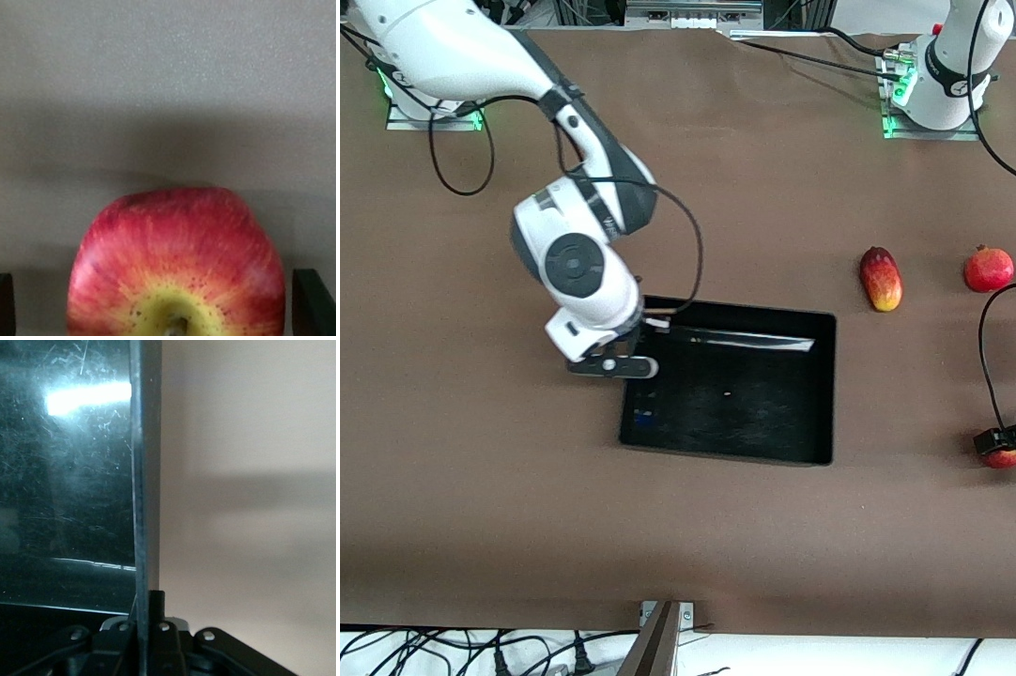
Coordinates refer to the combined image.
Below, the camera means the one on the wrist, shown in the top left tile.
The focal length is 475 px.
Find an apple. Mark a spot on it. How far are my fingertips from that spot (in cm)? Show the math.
Where the fingertips would meet: at (156, 281), depth: about 16.4 cm
Apple: at (176, 293), depth: about 12.5 cm
Ahead = object depth - fingertip depth = 12.5 - 16.4 = -3.9 cm
Right of the fingertips: about 0.8 cm
Down from the fingertips: about -1.2 cm
Total distance = sqrt(ahead^2 + right^2 + down^2) = sqrt((-3.9)^2 + 0.8^2 + (-1.2)^2) = 4.2 cm
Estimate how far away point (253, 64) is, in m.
0.180
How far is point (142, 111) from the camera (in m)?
0.183
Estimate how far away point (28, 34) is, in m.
0.185
